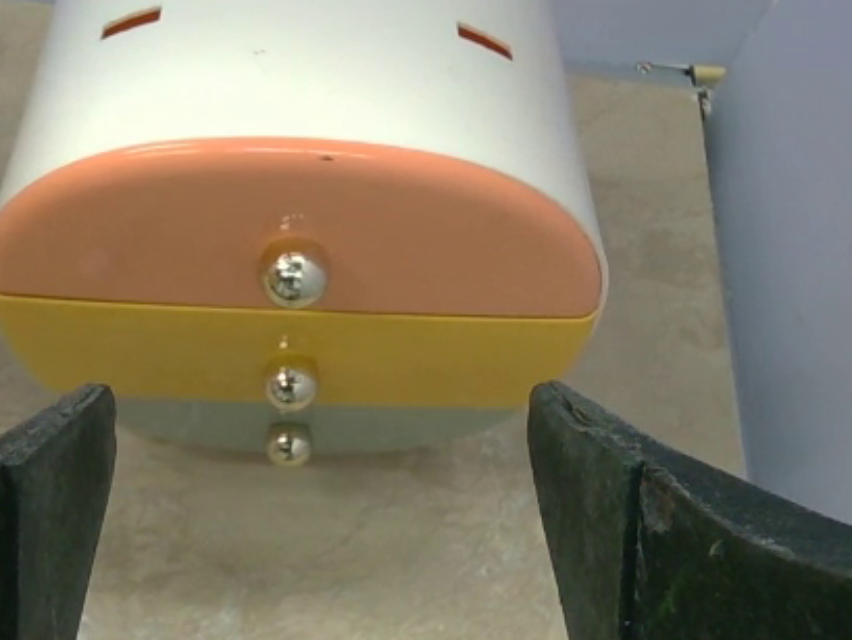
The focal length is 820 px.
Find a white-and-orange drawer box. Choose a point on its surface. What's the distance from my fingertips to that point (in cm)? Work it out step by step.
Where the fingertips would meet: at (315, 400), depth: about 15.0 cm
White-and-orange drawer box: at (309, 55), depth: about 24.2 cm
Forward = object depth - fingertip depth = 24.2 - 15.0 = 9.2 cm
Right of the fingertips: about -0.3 cm
Down from the fingertips: about -9.2 cm
Straight-line distance = sqrt(forward^2 + right^2 + down^2) = sqrt(9.2^2 + (-0.3)^2 + (-9.2)^2) = 13.0 cm
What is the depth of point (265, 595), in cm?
41.2
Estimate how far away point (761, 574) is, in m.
0.071
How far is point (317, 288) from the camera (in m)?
0.253
